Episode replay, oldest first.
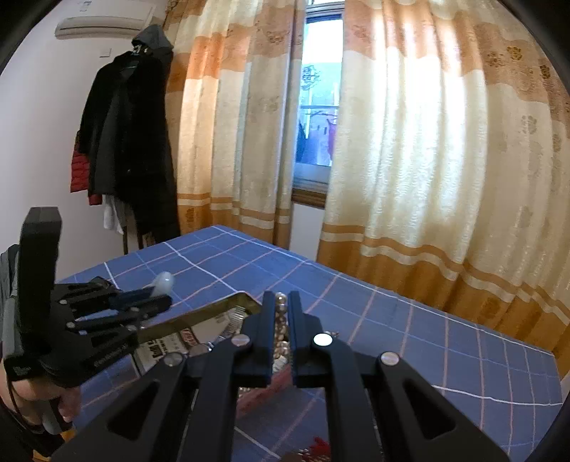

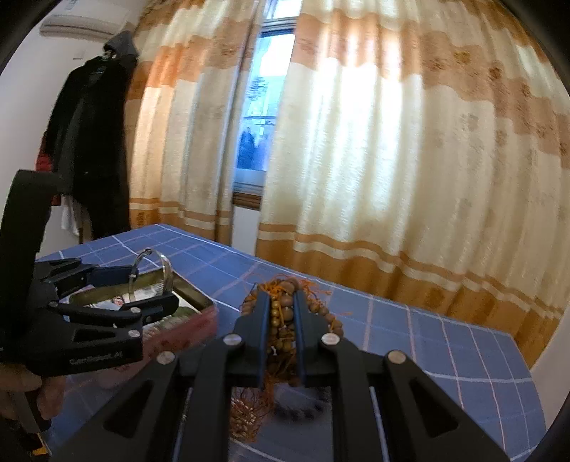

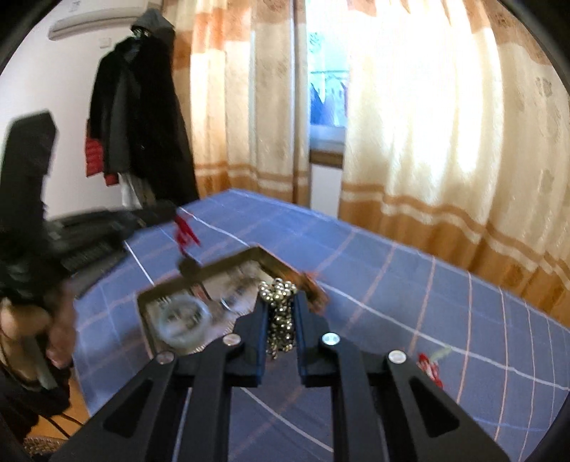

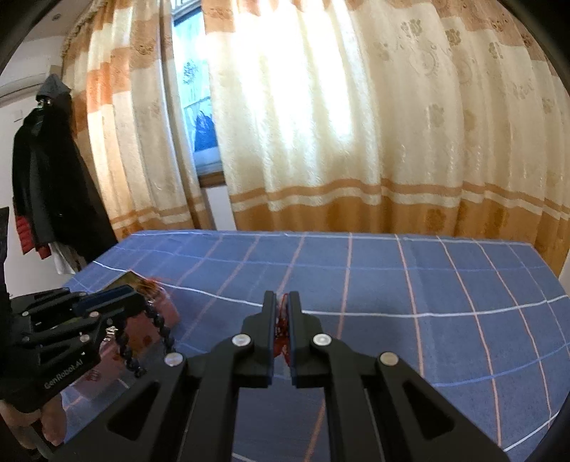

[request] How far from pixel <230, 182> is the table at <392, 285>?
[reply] 66.0 centimetres.
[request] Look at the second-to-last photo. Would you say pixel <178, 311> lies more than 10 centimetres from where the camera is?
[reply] Yes.
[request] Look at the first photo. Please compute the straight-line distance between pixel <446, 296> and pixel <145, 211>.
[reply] 134.1 centimetres.
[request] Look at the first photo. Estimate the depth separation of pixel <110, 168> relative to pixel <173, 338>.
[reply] 44.4 centimetres.
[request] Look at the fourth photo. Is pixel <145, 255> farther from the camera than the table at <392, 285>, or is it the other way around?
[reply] Pixel <145, 255>.
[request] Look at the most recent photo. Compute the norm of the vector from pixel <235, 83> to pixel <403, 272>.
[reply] 76.0 centimetres.
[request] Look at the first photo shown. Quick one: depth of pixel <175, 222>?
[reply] 112.6 centimetres.
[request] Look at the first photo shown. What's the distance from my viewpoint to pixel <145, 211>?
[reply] 93.3 centimetres.
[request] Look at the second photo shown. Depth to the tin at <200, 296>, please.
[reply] 30.2 centimetres.
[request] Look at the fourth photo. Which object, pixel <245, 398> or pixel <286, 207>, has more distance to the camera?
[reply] Pixel <286, 207>.
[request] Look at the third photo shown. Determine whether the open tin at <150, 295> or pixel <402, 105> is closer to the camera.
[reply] The open tin at <150, 295>.
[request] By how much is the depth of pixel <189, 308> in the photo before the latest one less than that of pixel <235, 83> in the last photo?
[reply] 33.5 centimetres.
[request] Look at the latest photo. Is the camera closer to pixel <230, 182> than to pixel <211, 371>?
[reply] No.
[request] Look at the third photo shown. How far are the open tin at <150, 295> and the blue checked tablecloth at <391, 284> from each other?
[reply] 35.1 centimetres.
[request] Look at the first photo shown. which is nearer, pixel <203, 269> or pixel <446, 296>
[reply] Pixel <203, 269>.
